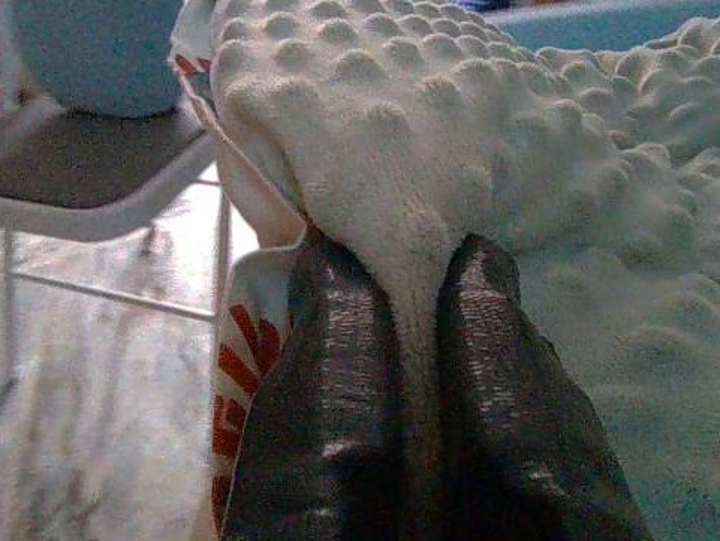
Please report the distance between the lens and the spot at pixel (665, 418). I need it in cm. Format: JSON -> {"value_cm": 8.6}
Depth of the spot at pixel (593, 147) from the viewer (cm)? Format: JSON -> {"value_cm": 12.1}
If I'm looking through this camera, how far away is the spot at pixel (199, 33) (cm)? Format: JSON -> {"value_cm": 16.7}
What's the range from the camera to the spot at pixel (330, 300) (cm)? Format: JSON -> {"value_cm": 7.0}
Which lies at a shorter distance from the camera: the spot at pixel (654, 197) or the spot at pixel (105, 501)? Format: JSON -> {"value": "spot at pixel (654, 197)"}
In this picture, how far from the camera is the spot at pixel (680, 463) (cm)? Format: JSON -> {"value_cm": 8.2}
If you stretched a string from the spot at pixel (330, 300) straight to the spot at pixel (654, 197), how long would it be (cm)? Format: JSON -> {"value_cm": 8.6}
